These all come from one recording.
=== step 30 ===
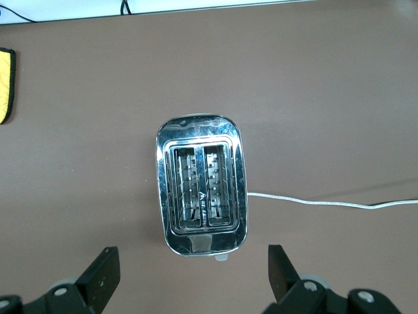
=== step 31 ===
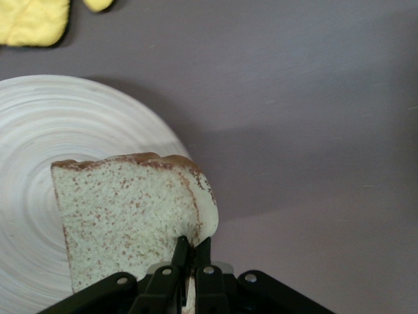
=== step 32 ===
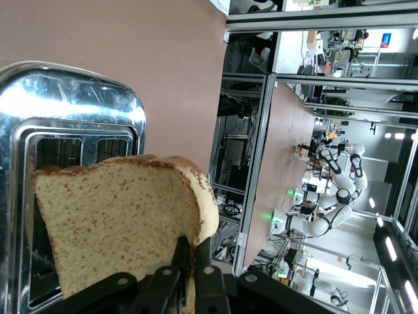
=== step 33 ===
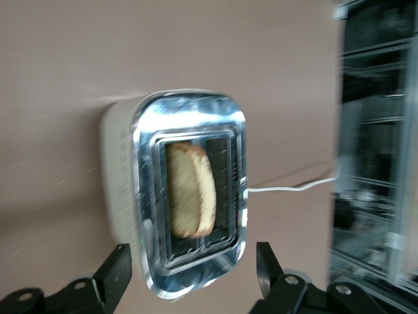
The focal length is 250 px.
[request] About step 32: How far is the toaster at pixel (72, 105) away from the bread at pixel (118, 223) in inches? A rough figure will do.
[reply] 4 inches
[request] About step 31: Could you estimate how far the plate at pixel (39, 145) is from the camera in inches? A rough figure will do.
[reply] 11 inches
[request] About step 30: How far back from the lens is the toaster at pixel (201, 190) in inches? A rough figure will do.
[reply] 18 inches
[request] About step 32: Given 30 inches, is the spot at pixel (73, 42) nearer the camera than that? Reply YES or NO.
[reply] YES
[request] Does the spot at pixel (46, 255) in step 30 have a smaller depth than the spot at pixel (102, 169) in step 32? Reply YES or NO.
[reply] NO
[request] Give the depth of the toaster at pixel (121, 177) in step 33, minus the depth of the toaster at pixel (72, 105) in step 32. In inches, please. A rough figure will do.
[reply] 4 inches
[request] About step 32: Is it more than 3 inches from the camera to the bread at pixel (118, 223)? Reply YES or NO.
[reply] YES
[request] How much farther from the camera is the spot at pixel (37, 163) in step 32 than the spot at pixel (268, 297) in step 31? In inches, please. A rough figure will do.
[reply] 3 inches
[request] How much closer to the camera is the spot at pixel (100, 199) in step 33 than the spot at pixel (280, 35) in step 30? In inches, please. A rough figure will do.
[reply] 8 inches
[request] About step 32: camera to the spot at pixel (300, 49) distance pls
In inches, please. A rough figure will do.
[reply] 70 inches
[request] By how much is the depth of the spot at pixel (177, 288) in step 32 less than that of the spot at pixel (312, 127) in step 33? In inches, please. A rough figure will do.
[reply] 23 inches
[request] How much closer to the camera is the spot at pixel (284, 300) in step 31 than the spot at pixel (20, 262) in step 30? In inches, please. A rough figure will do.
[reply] 21 inches
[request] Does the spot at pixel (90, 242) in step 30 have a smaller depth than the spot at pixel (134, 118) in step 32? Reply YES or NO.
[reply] NO
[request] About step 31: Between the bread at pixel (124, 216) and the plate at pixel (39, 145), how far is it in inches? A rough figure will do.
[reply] 7 inches
